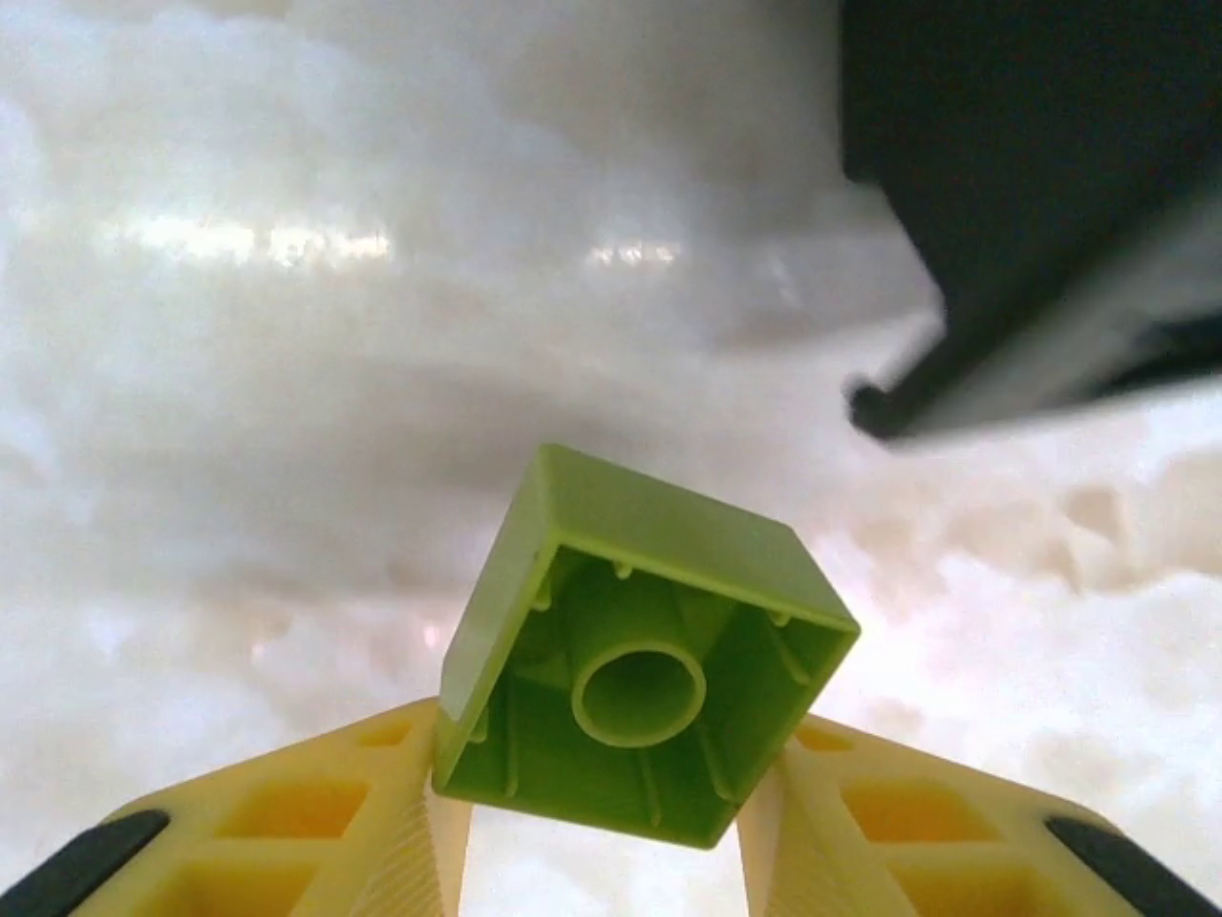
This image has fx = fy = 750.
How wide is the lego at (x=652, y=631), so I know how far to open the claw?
3.7 cm

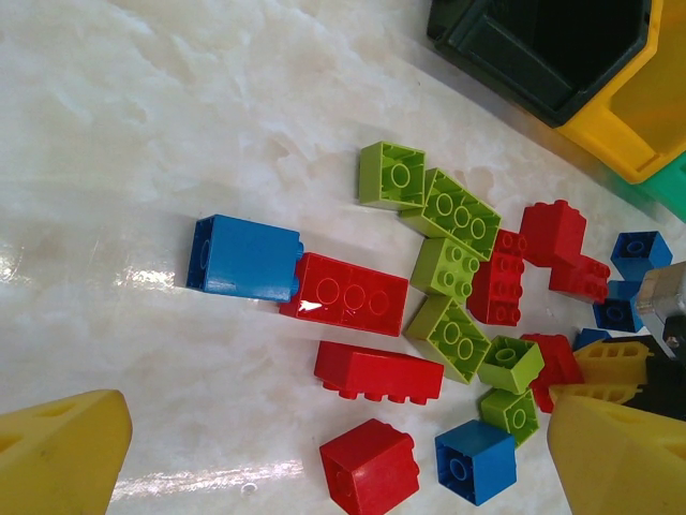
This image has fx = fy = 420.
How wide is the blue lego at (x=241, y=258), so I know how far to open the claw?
3.0 cm

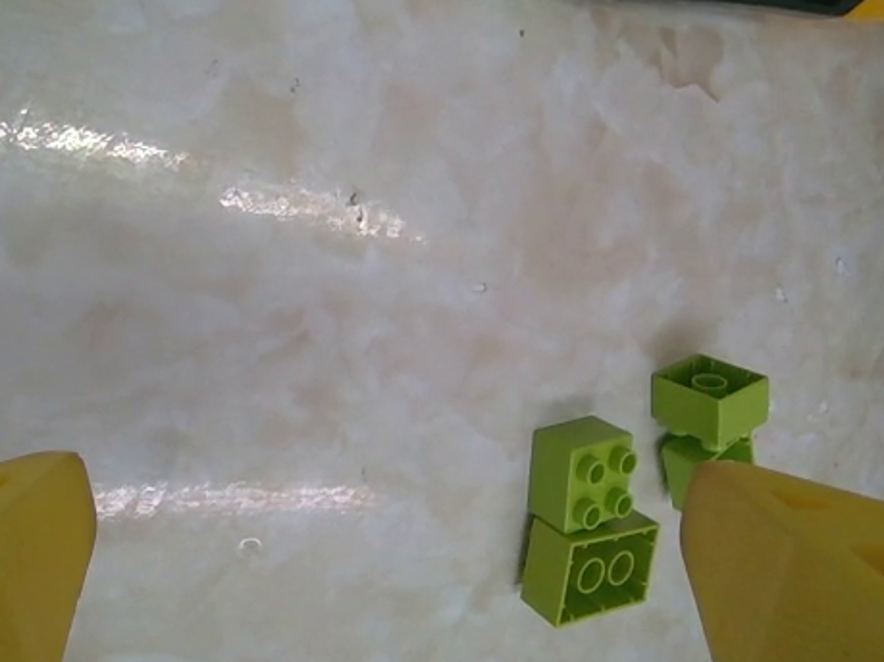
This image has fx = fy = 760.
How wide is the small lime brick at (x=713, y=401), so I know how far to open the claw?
4.4 cm

